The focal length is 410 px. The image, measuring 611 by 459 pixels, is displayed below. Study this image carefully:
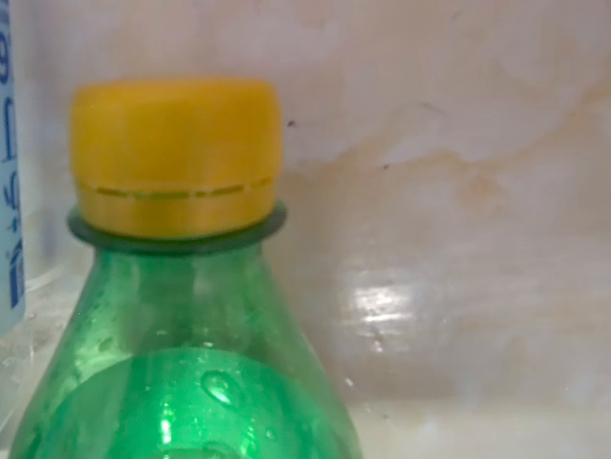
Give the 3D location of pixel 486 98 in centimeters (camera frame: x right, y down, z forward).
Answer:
(3.5, -2.6, 10.0)

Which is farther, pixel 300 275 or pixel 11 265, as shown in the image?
pixel 300 275

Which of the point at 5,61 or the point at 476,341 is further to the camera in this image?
the point at 476,341

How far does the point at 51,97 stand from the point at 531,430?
0.463 feet

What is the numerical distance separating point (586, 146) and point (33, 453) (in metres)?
0.119

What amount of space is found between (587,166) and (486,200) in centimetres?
1.9

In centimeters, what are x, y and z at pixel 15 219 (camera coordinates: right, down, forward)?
(-6.5, -0.2, 8.0)

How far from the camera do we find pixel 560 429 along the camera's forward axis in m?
0.125

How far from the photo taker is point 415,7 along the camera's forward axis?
93mm

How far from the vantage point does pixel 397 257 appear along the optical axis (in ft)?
0.354

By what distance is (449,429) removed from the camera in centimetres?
12.3

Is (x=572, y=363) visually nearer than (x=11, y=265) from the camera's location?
No

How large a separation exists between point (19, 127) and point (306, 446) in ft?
0.298

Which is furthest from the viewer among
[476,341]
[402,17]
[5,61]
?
[476,341]

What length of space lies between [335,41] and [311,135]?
0.019 metres

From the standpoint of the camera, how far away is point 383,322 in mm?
113

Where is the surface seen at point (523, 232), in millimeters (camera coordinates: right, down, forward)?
(45, 0, 110)

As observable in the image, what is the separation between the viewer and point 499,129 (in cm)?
10.2

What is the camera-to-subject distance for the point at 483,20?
95 millimetres

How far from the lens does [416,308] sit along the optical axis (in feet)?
0.369

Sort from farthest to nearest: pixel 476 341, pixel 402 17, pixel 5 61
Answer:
1. pixel 476 341
2. pixel 402 17
3. pixel 5 61

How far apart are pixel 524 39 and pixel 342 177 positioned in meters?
0.042

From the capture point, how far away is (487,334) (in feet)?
0.381
